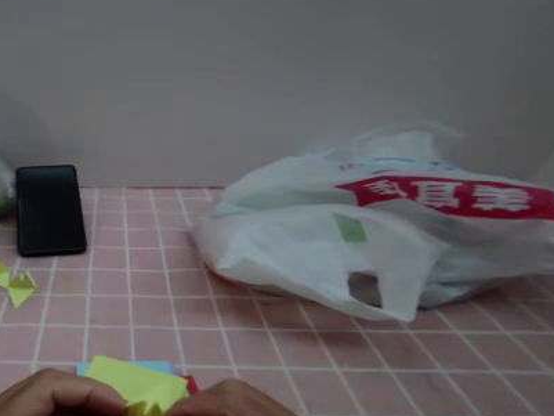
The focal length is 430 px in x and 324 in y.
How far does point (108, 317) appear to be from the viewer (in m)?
0.357

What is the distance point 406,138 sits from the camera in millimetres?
660

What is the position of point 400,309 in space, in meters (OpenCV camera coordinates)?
(0.085, 0.101, 0.380)

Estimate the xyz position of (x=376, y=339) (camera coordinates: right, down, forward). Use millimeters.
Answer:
(78, 148, 419)

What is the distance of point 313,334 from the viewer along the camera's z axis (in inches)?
15.98

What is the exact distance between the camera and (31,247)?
41.3 centimetres

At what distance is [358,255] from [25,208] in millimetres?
345

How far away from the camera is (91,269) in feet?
1.364

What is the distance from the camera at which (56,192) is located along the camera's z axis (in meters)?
0.473

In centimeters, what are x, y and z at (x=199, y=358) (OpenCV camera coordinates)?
(-5.6, 16.0, 34.3)

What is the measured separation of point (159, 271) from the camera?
0.441 meters

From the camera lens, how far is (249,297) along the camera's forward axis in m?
0.435

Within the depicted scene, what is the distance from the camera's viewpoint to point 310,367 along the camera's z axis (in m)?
0.368

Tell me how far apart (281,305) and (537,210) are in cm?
20.8
